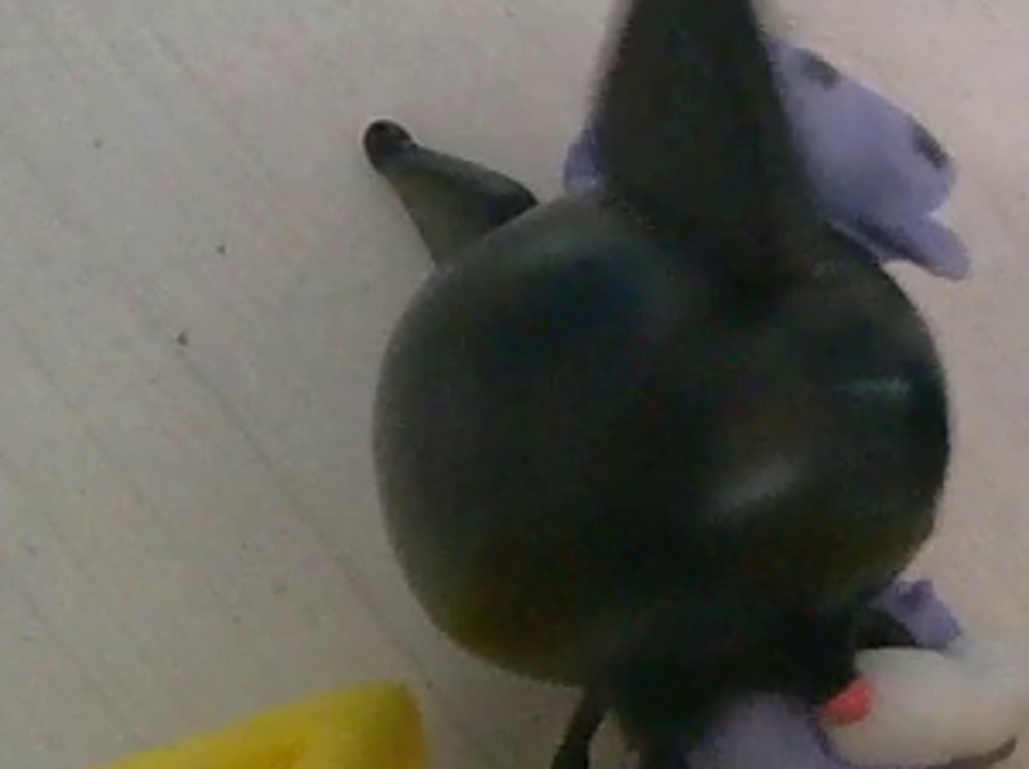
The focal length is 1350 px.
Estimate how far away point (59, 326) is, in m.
0.10
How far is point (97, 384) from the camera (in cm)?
10.2
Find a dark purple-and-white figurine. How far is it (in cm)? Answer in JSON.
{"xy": [664, 459], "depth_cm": 7.1}
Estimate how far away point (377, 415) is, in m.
0.09
